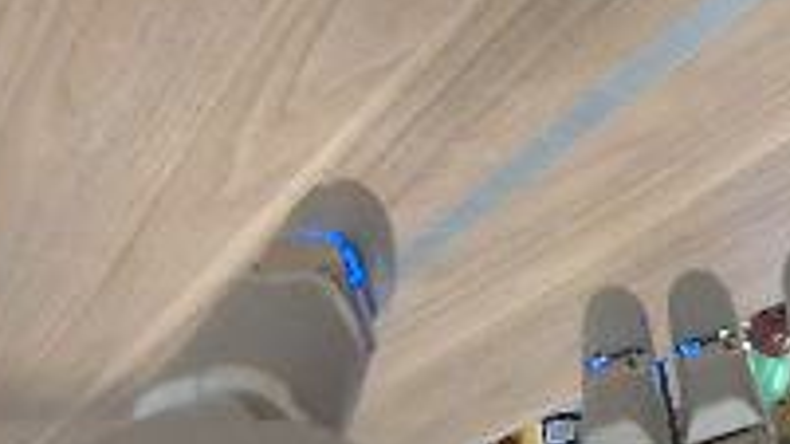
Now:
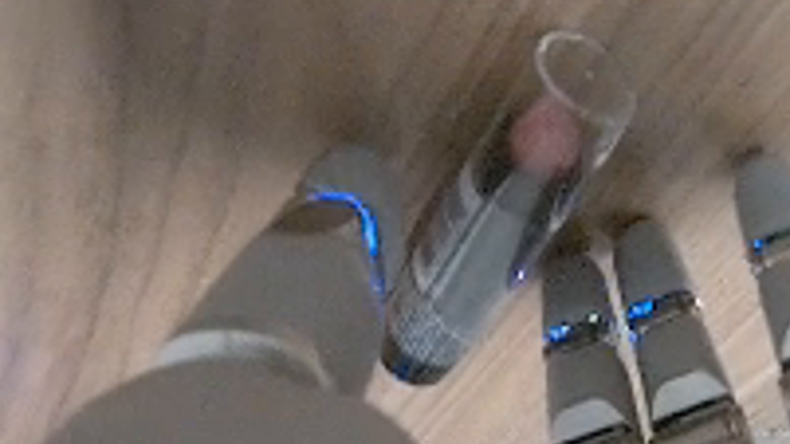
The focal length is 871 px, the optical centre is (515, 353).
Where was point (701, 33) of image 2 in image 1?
out of view
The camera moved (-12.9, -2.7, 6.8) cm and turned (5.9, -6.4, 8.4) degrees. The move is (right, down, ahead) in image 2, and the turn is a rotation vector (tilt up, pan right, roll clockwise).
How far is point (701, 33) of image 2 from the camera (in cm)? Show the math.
Match in image 1: out of view, so can't triangulate
Depth by eye ≈ 14.8 cm
